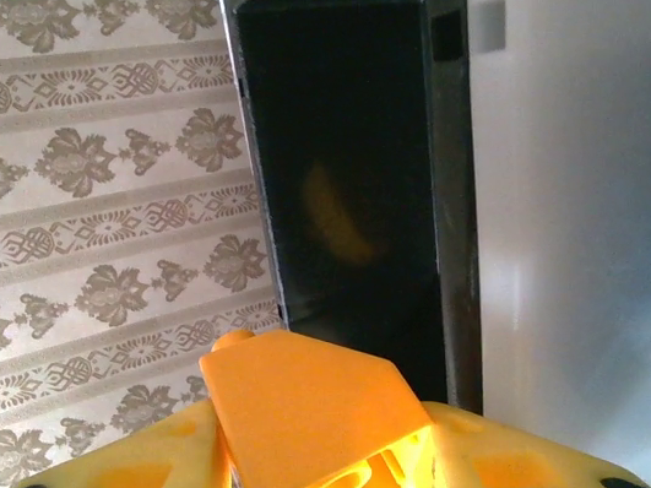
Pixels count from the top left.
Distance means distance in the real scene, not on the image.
Q: I'm wondering how far pixel (616, 184) is from pixel (204, 303). Reply in plain English.
A: From pixel (204, 303) to pixel (616, 184) it is 51.2 cm.
Q: Tell me how far into the scene pixel (286, 107) sits, measured from the camera. Reply in plain English.
A: The camera sees pixel (286, 107) at a depth of 17.5 cm.
Q: Which of pixel (69, 77) and pixel (613, 75) is at the front, depth-wise? Reply in plain English.
A: Comparing how far pixel (69, 77) and pixel (613, 75) are from the camera, the nearer is pixel (613, 75).
